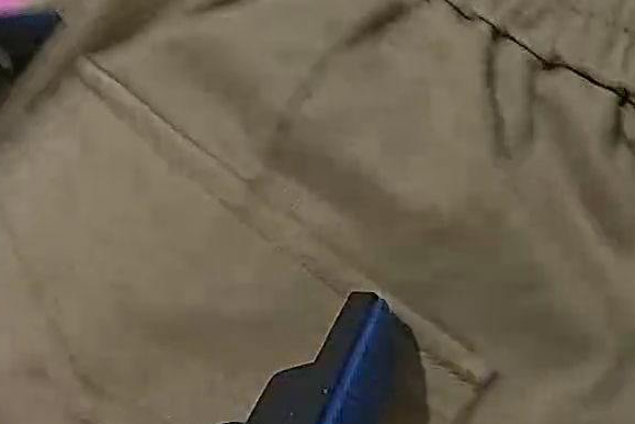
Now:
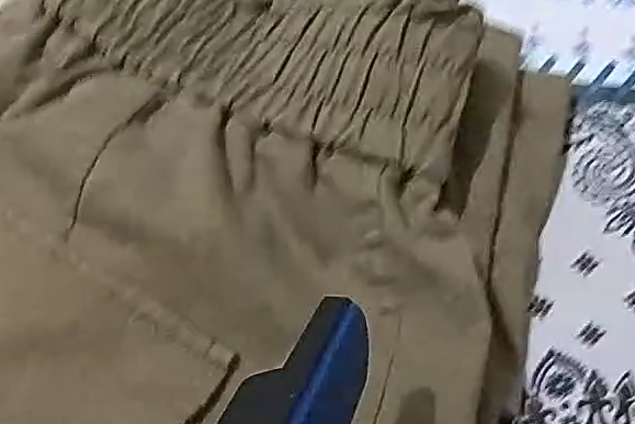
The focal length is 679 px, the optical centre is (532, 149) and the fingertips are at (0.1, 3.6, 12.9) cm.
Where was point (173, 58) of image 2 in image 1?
out of view
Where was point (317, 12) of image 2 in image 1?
out of view
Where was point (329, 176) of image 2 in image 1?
out of view
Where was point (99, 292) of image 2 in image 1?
[298, 267]
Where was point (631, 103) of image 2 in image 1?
out of view
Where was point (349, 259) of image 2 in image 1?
out of view
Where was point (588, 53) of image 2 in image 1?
out of view
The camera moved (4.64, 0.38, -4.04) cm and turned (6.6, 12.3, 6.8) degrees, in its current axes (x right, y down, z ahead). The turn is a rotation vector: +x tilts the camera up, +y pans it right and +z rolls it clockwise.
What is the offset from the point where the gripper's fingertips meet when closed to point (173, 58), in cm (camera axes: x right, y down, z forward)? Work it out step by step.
Match in image 1: out of view, so can't triangulate
Estimated depth ≈ 19.0 cm
Right of the camera ≈ -11.2 cm
Down from the camera ≈ -2.8 cm
From the fingertips = (right, down, depth) - fingertips = (-11.2, -2.8, 19.0) - (0.1, 3.6, 12.9) = (-11.3, -6.4, 6.1) cm
If I closed now, would that point be between the fingertips? no
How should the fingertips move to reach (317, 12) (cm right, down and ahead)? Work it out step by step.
Match in image 1: out of view, so can't triangulate
Estimated depth ≈ 20.8 cm
Right of the camera ≈ -6.9 cm
Down from the camera ≈ -4.4 cm
From the fingertips = (right, down, depth) - fingertips = (-6.9, -4.4, 20.8) - (0.1, 3.6, 12.9) = (-7.0, -8.0, 7.9) cm
If I closed now, would that point be between the fingertips? no
